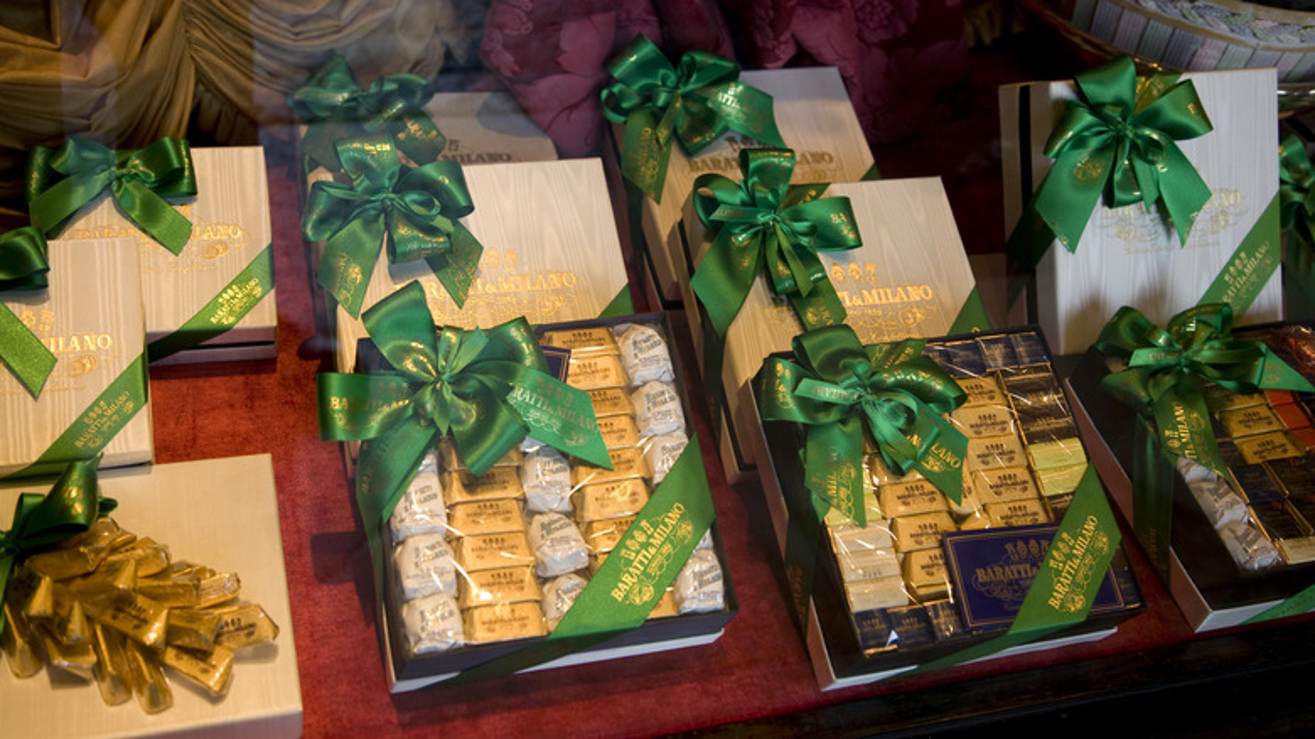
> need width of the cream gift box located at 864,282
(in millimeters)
about 199 millimeters
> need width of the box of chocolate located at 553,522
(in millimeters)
about 224 millimeters
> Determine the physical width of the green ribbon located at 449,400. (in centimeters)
about 15.5 centimeters
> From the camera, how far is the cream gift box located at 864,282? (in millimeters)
about 1146 millimeters
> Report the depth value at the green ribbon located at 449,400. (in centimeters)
about 98.1 centimeters
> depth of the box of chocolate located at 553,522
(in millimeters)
about 987 millimeters
